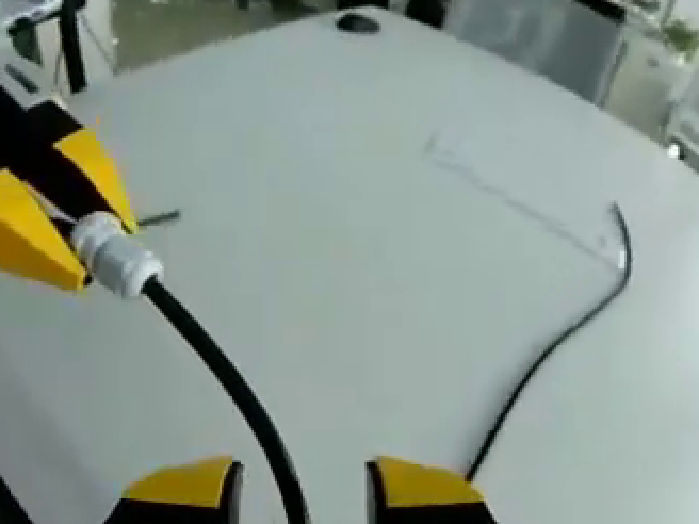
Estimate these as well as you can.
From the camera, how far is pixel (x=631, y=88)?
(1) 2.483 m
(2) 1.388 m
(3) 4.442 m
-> (1) 2.483 m
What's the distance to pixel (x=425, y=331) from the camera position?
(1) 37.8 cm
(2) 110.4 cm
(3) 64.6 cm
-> (1) 37.8 cm
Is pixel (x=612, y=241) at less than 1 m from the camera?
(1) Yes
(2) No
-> (1) Yes
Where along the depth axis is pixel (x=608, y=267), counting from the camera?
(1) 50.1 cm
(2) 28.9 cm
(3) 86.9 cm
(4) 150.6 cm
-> (1) 50.1 cm
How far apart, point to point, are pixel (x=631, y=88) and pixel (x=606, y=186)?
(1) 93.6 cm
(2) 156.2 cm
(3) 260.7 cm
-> (3) 260.7 cm
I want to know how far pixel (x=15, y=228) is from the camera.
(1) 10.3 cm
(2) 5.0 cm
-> (1) 10.3 cm
